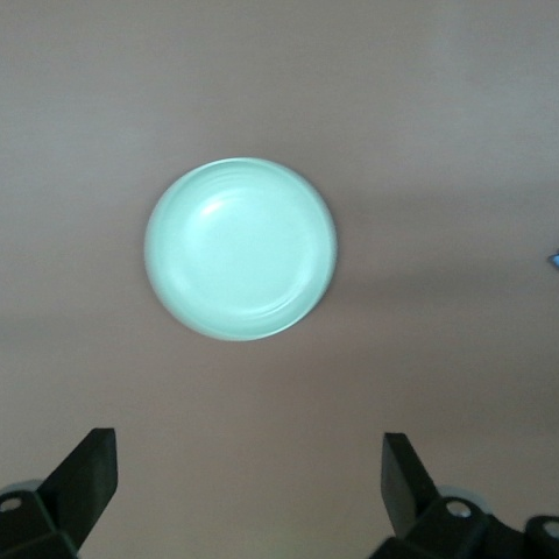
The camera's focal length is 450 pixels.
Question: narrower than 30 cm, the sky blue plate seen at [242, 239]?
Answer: Yep

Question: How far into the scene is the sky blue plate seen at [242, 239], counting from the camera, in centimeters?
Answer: ~50.6 cm

